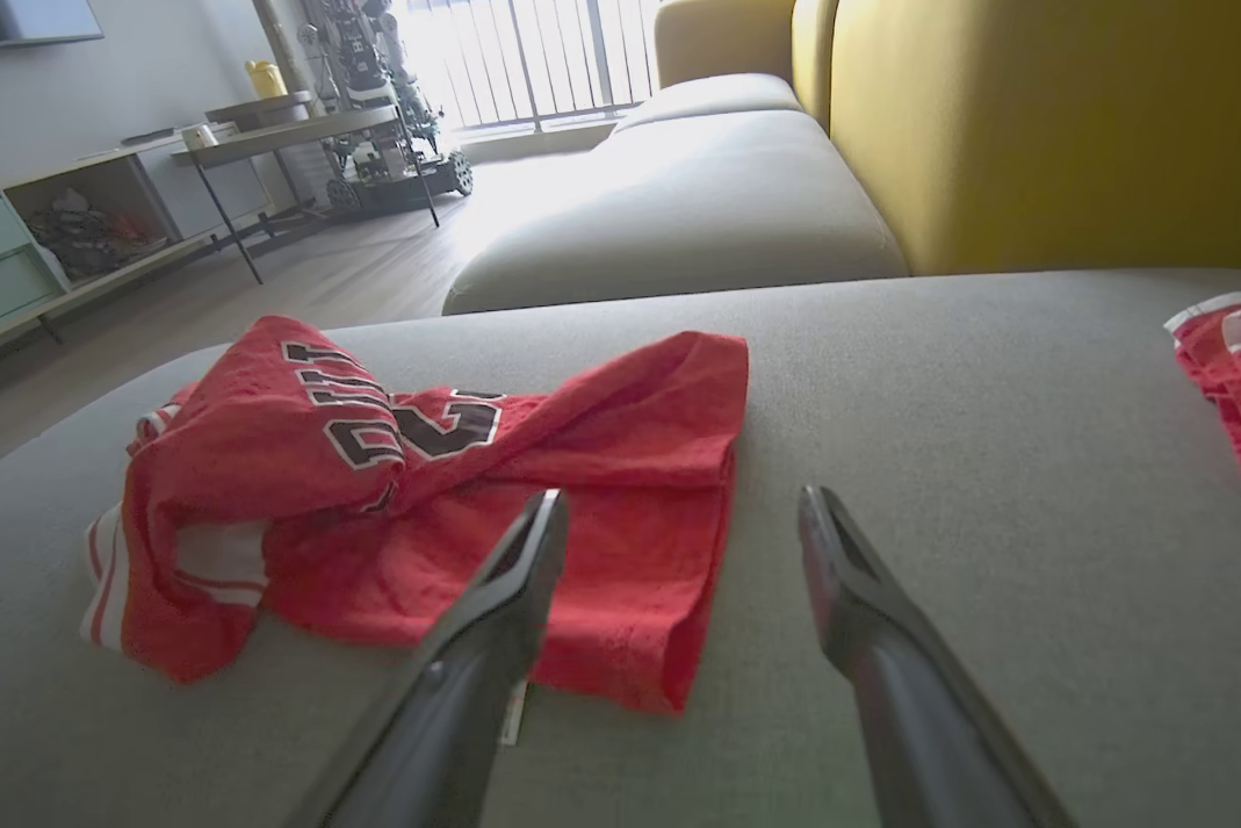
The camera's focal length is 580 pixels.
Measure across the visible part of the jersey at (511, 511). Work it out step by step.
Actual size: about 22.7 cm
Edges: (124, 487), (728, 525)
Apparent size = sqrt((728 - 124)^2 + (525 - 487)^2) = 605 px
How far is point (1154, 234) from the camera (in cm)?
50.8
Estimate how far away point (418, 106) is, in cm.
259.0
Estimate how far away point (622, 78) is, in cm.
325.9
